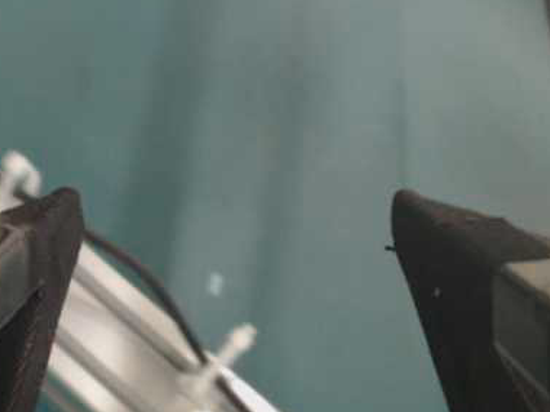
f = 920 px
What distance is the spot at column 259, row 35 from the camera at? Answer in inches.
24.2 in
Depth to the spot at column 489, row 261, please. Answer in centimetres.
11.6 cm
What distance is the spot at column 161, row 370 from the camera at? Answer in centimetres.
41.6 cm
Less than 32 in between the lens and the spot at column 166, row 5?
yes
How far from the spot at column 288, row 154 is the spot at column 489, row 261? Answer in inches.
17.5 in
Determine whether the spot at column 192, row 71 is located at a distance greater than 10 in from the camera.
yes
